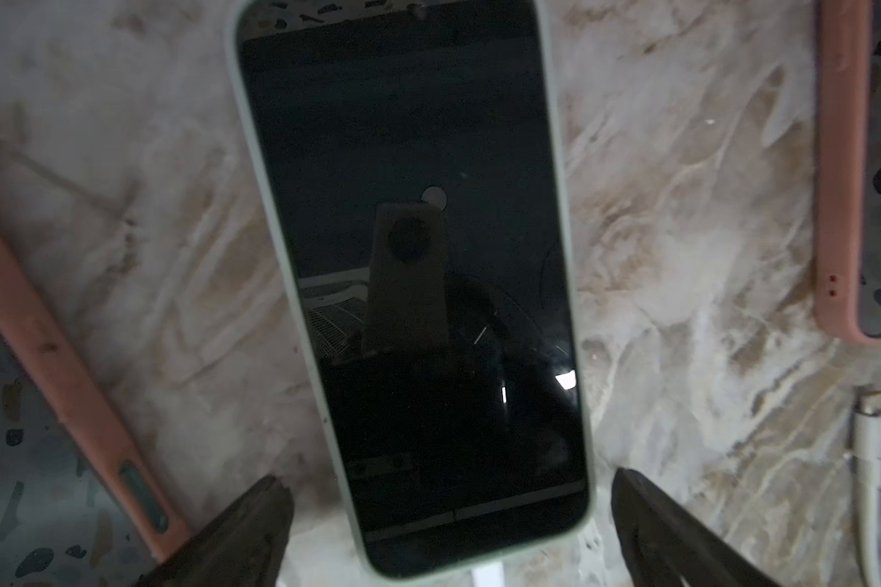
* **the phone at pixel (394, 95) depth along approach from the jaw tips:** 3cm
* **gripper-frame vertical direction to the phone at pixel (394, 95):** up
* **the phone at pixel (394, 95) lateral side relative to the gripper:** left
